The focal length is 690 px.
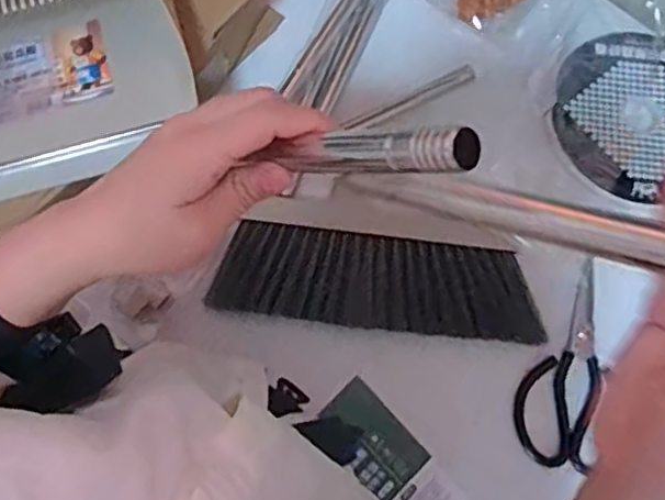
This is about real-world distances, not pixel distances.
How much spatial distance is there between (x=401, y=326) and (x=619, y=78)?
1.110 feet

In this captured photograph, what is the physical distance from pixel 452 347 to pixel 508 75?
277 mm

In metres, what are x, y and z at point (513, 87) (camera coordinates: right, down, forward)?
(0.180, -0.168, 0.700)

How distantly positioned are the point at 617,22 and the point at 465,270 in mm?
306

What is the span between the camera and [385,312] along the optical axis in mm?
656

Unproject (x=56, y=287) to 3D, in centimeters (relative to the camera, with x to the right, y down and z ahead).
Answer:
(-13.5, 1.7, 32.8)

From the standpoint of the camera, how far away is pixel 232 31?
2.010ft

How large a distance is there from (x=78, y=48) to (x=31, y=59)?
0.143 ft

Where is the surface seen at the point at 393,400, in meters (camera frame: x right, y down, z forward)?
(0.052, 0.131, 0.665)

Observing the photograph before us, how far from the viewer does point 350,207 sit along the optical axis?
2.204 feet

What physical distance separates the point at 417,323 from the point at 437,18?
31.7cm

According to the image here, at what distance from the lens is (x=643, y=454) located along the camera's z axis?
272 millimetres

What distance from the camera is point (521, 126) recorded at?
27.59 inches

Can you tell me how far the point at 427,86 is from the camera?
69.6 cm

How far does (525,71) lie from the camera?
0.701 m

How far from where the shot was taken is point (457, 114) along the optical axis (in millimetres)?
691

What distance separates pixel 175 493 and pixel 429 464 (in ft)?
1.403

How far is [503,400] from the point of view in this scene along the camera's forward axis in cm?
64.8
